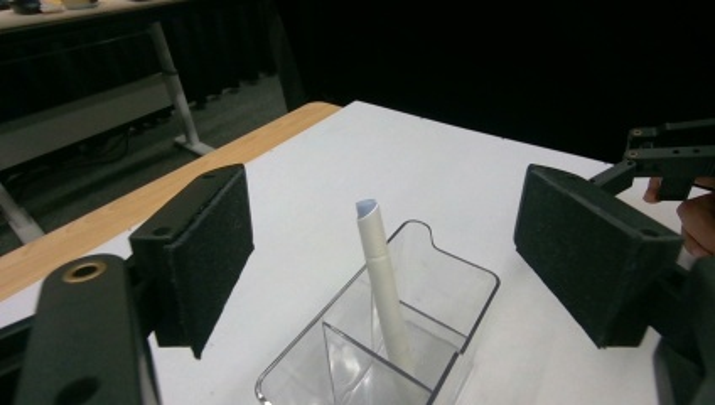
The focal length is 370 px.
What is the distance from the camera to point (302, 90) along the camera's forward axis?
1.568 metres

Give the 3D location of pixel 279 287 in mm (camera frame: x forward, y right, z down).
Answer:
(316, -68, 73)

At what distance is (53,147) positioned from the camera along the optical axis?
137.5 cm

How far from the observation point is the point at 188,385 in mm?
251

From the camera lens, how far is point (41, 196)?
5.157 ft

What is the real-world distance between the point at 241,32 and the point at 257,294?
8.016 ft

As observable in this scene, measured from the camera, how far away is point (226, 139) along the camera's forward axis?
1.910 meters

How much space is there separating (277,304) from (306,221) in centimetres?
10.6

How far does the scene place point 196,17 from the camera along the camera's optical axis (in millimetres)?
2078

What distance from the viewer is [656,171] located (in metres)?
0.246

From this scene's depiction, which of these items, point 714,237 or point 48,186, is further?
point 48,186

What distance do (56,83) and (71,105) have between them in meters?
0.357

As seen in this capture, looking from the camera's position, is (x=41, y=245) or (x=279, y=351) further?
(x=41, y=245)

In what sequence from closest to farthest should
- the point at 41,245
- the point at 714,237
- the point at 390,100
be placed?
1. the point at 714,237
2. the point at 41,245
3. the point at 390,100

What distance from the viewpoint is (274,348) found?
272 mm

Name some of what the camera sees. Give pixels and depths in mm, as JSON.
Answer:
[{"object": "pen", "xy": [381, 279], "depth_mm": 199}, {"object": "holder", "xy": [459, 292], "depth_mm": 221}]

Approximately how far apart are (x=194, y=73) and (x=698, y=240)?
241.9 cm

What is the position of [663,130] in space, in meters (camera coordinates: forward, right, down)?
(0.253, 0.213, -0.050)
